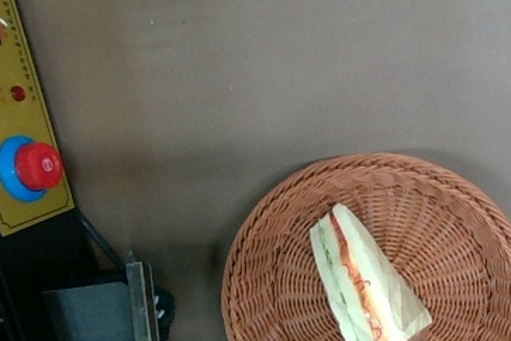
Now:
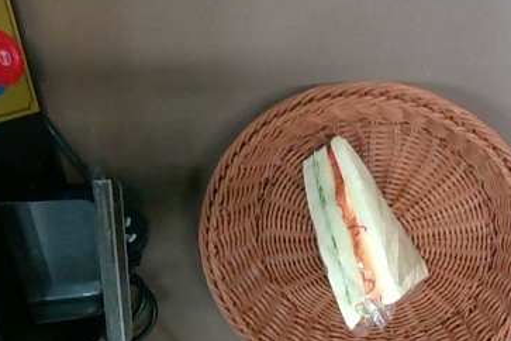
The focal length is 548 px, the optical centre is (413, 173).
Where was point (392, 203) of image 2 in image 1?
[392, 259]
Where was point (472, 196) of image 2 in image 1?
[464, 245]
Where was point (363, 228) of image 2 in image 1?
[368, 283]
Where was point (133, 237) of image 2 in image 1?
[161, 313]
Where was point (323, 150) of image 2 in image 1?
[326, 217]
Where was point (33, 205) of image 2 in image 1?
[72, 291]
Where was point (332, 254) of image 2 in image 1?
[342, 308]
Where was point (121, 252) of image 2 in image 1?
[153, 327]
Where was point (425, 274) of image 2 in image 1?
[429, 321]
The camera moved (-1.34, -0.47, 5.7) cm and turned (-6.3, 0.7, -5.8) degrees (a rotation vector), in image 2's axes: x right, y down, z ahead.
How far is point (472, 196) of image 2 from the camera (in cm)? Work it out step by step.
Same point in image 1: (464, 245)
Lens distortion: small
Corrected for the turn = (464, 245) rotated by (6.3, -0.7, 5.8) degrees = (452, 189)
Disparity in x = 452 - 472 = -20 px
Pixels from centre = 452 - 413 = 39 px
Depth = (focal length * move right - pixels from centre * move ahead) / disparity = (548 * (-1.34) - 39 * 5.7) / (-20) = (-734.32 - 222.3) / (-20) = -956.62 / (-20) = 47.8 cm
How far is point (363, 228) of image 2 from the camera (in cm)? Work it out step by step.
Same point in image 1: (368, 283)
Lens distortion: small
Corrected for the turn = (368, 283) rotated by (6.3, -0.7, 5.8) degrees = (354, 216)
Disparity in y = 216 - 228 = -12 px
Pixels from centre = 216 - 173 = 43 px
Depth = (focal length * move down - pixels from centre * move ahead) / disparity = (548 * (-0.47) - 43 * 5.7) / (-12) = (-257.56 - 245.1) / (-12) = -502.66 / (-12) = 41.9 cm
